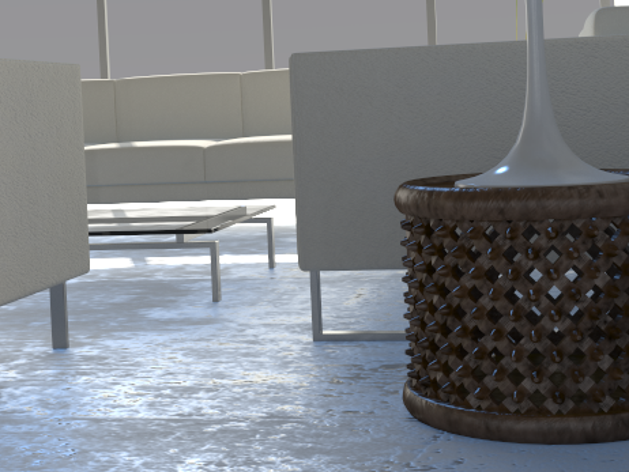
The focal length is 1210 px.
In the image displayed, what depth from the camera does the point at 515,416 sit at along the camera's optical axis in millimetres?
1699

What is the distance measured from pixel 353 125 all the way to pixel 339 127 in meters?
0.03

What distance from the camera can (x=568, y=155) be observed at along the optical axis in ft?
6.00

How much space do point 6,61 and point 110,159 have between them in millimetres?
2463

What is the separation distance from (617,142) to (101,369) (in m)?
1.07

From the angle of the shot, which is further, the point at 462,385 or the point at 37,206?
the point at 37,206

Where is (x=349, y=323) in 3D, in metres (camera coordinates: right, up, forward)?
(0.08, -0.19, 2.70)

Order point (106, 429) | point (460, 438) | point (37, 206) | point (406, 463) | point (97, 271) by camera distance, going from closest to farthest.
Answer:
point (406, 463)
point (460, 438)
point (106, 429)
point (37, 206)
point (97, 271)

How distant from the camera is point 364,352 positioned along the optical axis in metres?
2.37

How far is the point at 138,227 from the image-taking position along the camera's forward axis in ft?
10.3

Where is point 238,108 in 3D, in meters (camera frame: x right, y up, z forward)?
(-0.32, 0.54, 5.10)

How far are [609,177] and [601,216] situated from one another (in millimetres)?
154

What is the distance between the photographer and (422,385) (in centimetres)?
182

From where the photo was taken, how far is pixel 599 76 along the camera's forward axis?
229cm

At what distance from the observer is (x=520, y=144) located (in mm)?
1844

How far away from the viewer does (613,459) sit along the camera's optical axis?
1.62m

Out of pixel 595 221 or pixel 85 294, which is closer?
pixel 595 221

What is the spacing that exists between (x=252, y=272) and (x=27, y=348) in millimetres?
1145

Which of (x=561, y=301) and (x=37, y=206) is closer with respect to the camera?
(x=561, y=301)

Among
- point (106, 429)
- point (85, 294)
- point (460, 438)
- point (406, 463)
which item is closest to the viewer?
point (406, 463)

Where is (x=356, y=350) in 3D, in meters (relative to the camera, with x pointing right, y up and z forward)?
(0.08, -0.22, 2.39)

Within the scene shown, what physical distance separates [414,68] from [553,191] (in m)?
0.76

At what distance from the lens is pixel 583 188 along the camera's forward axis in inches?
65.1
